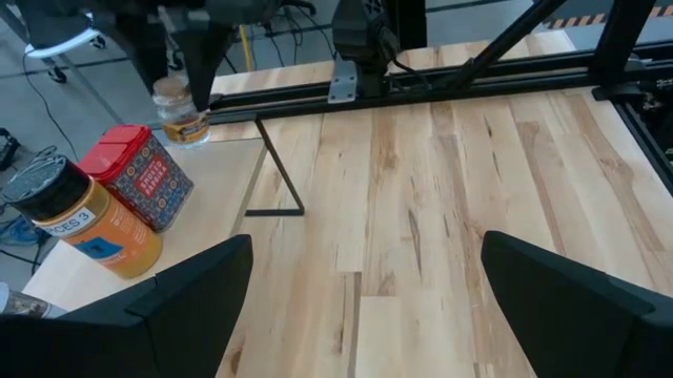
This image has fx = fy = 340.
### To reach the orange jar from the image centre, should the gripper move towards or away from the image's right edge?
away from

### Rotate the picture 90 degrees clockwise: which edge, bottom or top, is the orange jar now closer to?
top

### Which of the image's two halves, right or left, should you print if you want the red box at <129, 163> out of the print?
right

